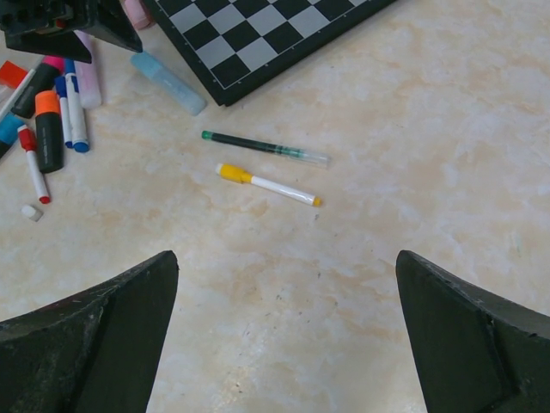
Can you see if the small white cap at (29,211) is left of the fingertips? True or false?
True.
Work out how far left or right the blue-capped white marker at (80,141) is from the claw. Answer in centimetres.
The sideways correction needed to align the end effector with the blue-capped white marker at (80,141) is 23.8 cm left.
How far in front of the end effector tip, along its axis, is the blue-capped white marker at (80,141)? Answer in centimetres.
In the gripper's forward direction, the gap from the tips to the blue-capped white marker at (80,141) measures 24.5 cm.
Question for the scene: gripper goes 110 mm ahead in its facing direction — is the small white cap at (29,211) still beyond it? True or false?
True.
